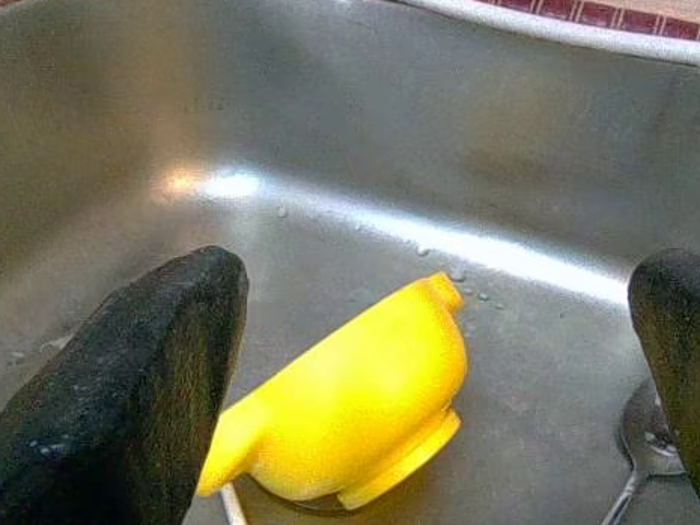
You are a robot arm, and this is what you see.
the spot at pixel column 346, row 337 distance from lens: 22 cm
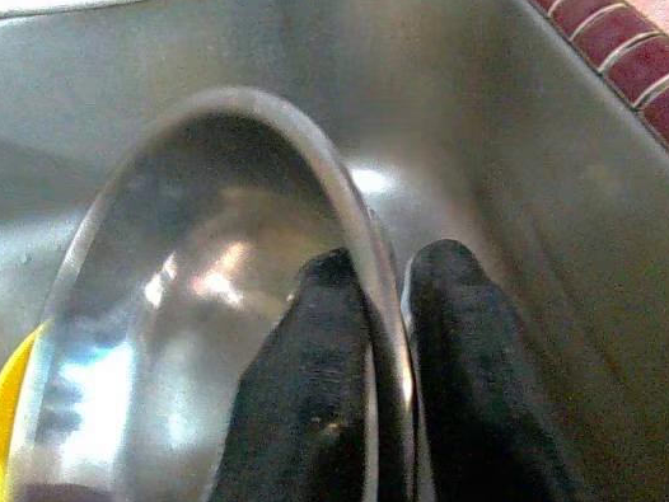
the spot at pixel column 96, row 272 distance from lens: 19 cm
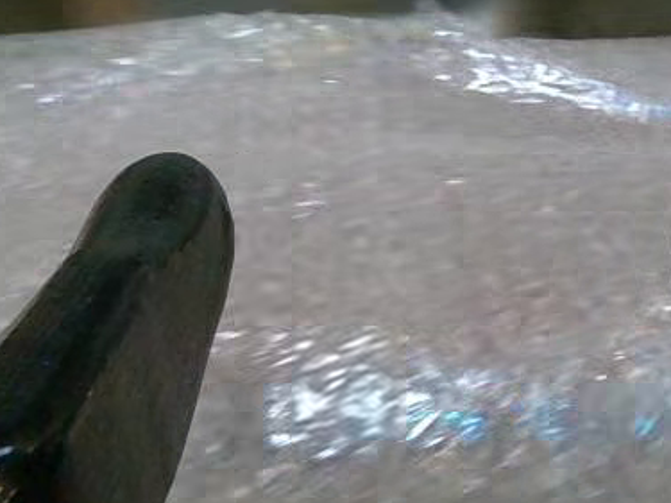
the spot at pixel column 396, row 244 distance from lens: 18 cm
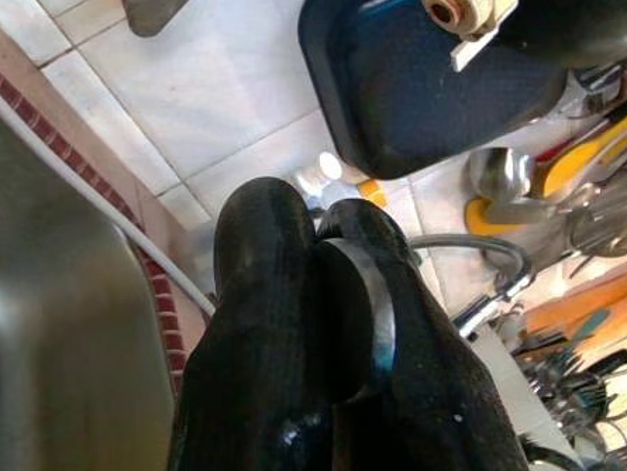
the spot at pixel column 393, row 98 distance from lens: 56 cm
